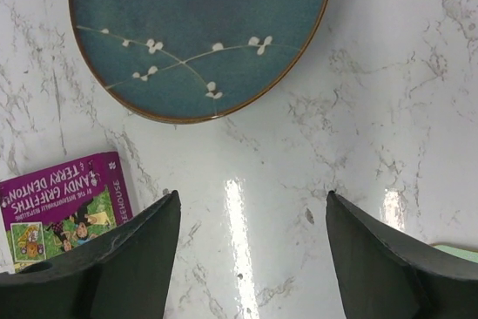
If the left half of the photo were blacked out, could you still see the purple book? no
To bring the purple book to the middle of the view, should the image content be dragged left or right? right
